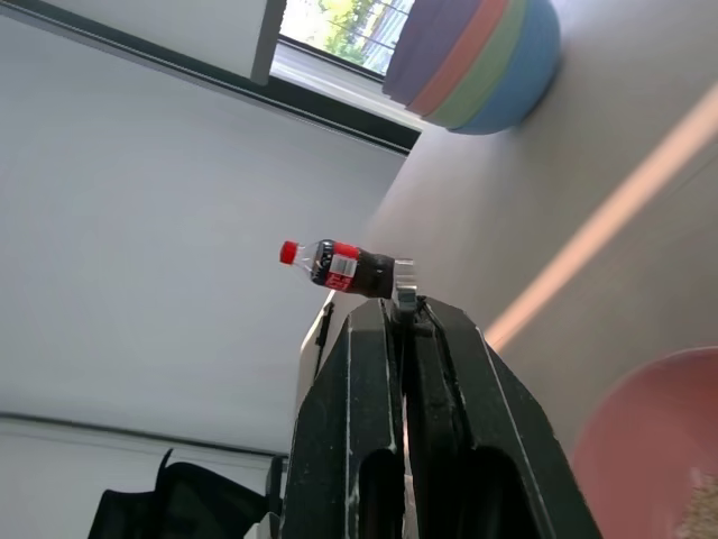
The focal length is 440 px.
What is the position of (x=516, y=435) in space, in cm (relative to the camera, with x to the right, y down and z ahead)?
(2.2, 2.2, 5.8)

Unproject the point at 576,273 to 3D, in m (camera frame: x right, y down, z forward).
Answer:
(0.138, 0.003, 0.269)

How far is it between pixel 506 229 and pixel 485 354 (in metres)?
0.308

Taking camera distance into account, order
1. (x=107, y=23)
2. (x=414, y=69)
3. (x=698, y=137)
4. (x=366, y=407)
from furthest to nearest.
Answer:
(x=107, y=23), (x=414, y=69), (x=698, y=137), (x=366, y=407)

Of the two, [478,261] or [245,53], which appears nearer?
[478,261]

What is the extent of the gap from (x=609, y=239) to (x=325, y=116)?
64.3 cm

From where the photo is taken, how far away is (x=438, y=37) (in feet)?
1.005

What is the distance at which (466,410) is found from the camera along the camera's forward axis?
60mm

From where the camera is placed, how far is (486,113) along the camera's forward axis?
34.6 cm

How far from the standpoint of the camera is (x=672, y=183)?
224 mm

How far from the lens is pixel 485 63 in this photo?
31.3 centimetres

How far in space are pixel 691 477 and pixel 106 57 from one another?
39.72 inches

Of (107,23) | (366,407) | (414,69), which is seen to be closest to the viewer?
(366,407)

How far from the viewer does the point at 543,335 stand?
0.281 m

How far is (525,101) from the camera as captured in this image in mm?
337

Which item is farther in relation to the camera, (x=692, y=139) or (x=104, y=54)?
(x=104, y=54)

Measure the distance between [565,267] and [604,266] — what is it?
0.028 meters

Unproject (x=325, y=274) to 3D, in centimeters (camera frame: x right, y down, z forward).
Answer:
(-3.2, 0.8, 51.9)

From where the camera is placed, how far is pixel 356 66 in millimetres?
966

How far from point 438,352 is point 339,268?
44.2 centimetres

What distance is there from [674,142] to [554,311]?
11.4 centimetres

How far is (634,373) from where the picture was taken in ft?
0.716

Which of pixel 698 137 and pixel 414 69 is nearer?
pixel 698 137
